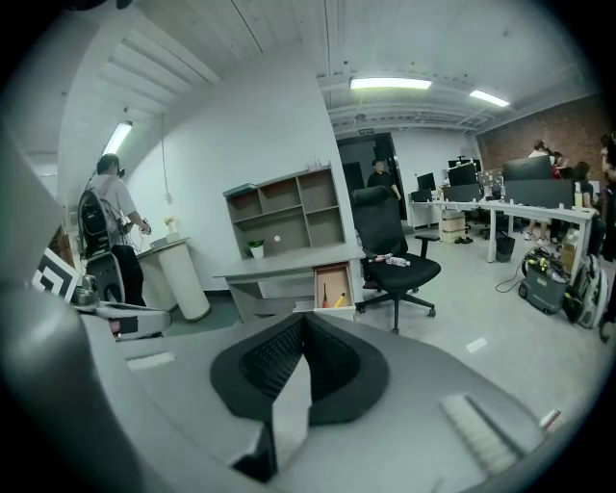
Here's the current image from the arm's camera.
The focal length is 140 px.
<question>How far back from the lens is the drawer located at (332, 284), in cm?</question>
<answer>I'd estimate 82 cm.</answer>
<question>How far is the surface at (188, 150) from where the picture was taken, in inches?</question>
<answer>That's 47 in.</answer>
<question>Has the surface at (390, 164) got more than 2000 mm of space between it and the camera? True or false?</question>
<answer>True.</answer>
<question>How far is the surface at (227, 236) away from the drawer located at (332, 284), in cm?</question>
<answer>Looks like 108 cm.</answer>
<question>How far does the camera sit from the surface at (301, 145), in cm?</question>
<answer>Somewhere near 104 cm.</answer>
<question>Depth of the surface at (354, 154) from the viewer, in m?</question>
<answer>Maybe 3.34 m.</answer>
